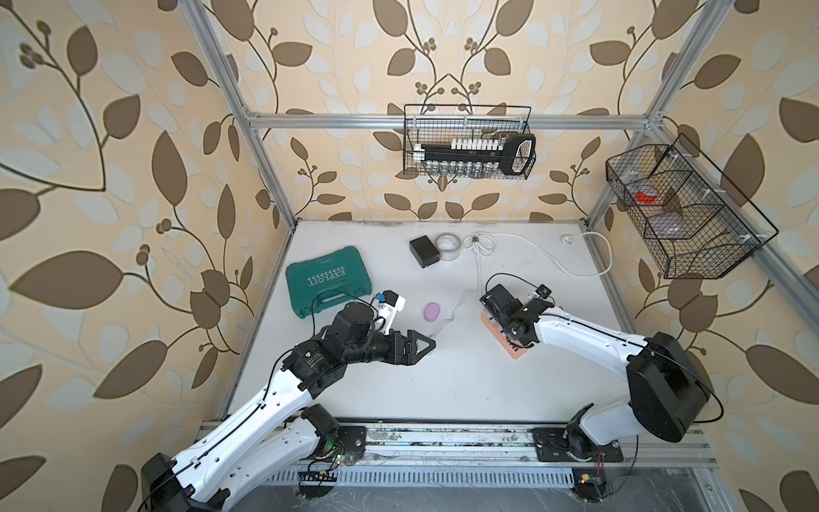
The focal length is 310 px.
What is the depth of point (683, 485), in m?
0.70
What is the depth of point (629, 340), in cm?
48.1
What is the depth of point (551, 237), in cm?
116.1
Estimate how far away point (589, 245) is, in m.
1.18
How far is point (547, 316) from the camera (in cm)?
59.9
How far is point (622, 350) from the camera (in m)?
0.48
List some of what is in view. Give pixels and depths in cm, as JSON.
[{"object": "black box", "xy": [427, 254], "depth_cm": 107.9}, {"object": "clear tape roll", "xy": [449, 245], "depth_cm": 114.8}]
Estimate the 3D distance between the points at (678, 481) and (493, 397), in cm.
42.7
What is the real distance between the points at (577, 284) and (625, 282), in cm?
16.8
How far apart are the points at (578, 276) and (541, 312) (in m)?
0.53
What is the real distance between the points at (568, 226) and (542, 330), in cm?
75.1
